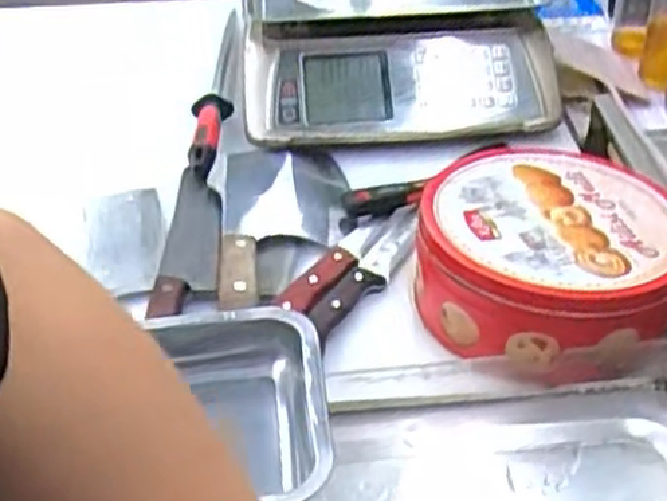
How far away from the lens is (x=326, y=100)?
1.027m

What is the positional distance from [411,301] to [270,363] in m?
0.172

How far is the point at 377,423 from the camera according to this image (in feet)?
2.407

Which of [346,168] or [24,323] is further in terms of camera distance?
[346,168]

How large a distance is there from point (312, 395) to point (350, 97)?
1.495 feet

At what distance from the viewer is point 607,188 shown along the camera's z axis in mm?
836

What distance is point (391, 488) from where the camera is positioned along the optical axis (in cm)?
68.9

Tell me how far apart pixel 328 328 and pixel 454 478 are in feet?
0.564

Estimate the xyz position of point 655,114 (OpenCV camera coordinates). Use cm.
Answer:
(36.3, -15.2, 107.8)

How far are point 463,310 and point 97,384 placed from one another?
50.5 cm

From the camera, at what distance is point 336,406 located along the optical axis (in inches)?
28.77

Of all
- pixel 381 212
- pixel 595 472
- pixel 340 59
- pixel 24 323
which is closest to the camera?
pixel 24 323

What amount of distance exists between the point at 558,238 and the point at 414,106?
0.303 metres

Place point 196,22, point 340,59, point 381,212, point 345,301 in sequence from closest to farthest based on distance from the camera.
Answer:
1. point 345,301
2. point 381,212
3. point 340,59
4. point 196,22

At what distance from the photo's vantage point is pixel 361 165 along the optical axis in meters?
1.068

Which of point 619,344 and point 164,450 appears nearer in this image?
point 164,450

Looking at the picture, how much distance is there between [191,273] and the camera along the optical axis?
0.876 metres

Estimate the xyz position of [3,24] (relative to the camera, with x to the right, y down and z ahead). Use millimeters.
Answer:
(-472, -320, 1404)

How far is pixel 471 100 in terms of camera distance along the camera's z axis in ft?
3.333

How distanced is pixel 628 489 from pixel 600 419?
0.063 metres

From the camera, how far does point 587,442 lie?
0.716 meters

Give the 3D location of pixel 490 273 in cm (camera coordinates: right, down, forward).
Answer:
(12.3, 1.8, 74.2)

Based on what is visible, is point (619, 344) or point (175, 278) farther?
point (175, 278)
